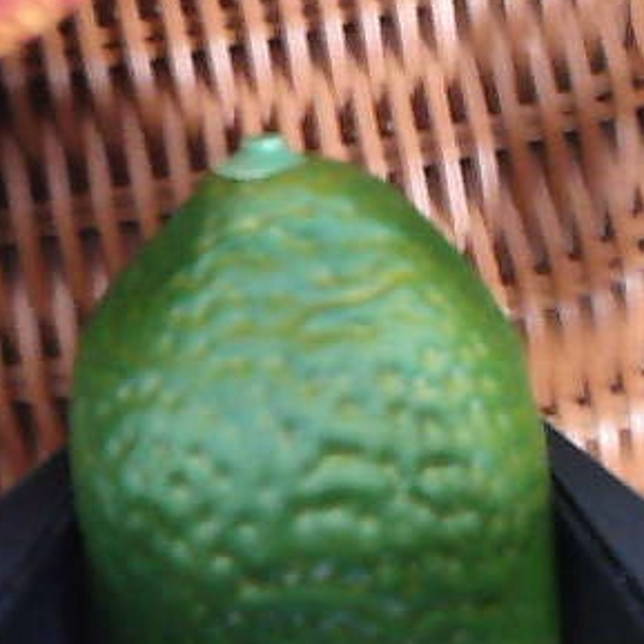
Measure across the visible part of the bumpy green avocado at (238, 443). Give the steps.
True size ≈ 4.4 cm
Edges: (70, 454), (541, 426)
Apparent size = √((541 - 70)² + (454 - 426)²) = 472 px
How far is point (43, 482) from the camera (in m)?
0.103
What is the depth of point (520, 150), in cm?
14.7
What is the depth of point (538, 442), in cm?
9.7
